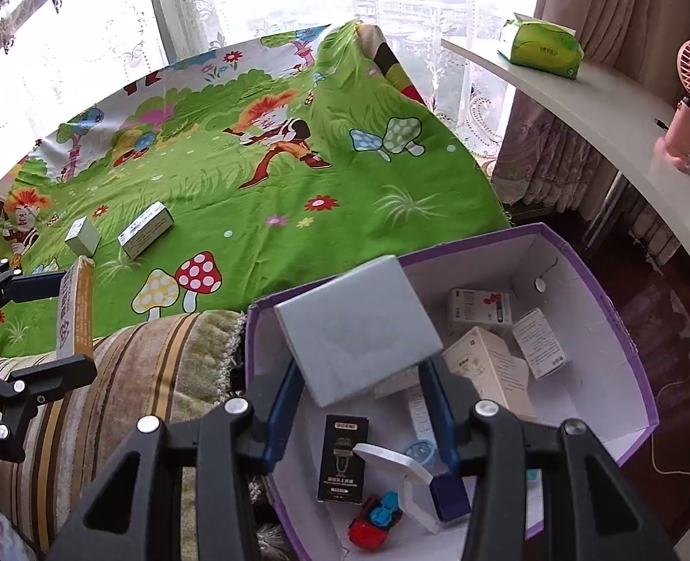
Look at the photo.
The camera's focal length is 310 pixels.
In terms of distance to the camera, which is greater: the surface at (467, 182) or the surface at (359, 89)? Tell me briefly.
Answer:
The more distant is the surface at (359, 89).
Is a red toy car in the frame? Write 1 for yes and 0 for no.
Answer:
1
